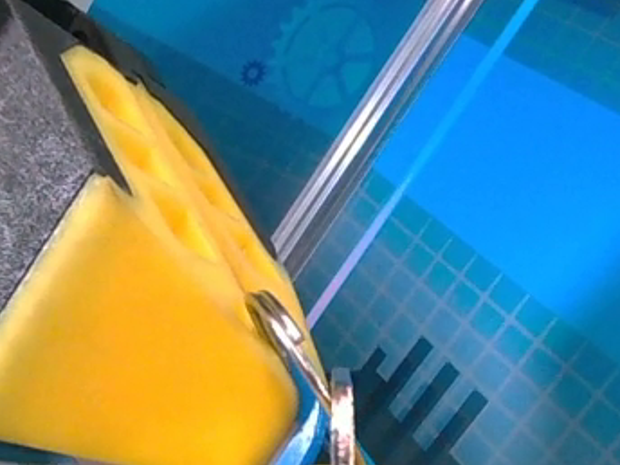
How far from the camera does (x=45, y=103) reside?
8.7 cm

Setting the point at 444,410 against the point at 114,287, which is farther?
the point at 444,410

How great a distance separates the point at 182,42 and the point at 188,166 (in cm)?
61.7

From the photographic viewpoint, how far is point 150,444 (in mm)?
86

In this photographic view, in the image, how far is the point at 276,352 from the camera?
0.306 feet

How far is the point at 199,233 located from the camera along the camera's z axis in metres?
0.099

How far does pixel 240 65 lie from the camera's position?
746 mm

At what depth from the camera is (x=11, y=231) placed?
0.085m

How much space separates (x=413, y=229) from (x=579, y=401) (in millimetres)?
268

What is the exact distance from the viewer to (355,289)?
0.837m

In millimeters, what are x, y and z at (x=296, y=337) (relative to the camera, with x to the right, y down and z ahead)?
(-2, 15, 98)

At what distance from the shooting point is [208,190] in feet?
0.401

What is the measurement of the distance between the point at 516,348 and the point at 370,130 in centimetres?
31.9

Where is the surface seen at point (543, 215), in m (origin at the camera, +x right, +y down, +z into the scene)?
(0.235, -0.017, 0.701)

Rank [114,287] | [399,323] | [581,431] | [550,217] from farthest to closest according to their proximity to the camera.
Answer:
[399,323] → [550,217] → [581,431] → [114,287]

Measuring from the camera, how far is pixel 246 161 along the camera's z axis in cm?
81.4

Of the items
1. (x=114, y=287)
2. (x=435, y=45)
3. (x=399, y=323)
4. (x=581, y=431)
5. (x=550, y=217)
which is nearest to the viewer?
(x=114, y=287)

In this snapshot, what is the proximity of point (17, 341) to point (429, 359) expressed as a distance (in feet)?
2.269

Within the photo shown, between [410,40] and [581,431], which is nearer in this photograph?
[581,431]

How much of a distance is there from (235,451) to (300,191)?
798 mm

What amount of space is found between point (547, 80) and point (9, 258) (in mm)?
737

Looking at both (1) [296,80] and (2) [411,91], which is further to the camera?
(2) [411,91]

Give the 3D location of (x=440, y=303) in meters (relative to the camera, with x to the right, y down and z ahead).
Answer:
(0.141, 0.077, 0.754)
